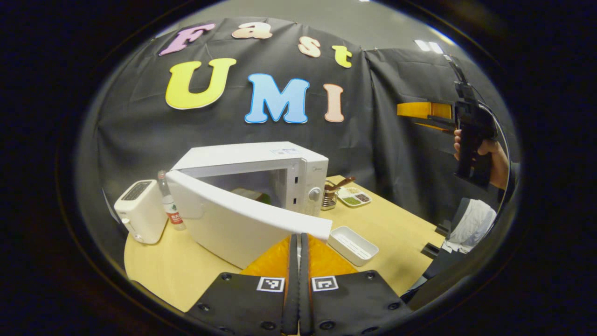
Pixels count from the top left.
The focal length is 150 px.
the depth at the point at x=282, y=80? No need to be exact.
0.69 m
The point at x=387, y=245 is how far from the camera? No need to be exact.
0.39 m
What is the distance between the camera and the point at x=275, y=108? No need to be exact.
0.73 m
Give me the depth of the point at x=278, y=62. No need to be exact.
0.63 m
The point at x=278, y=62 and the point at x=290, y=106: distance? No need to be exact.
0.33 m
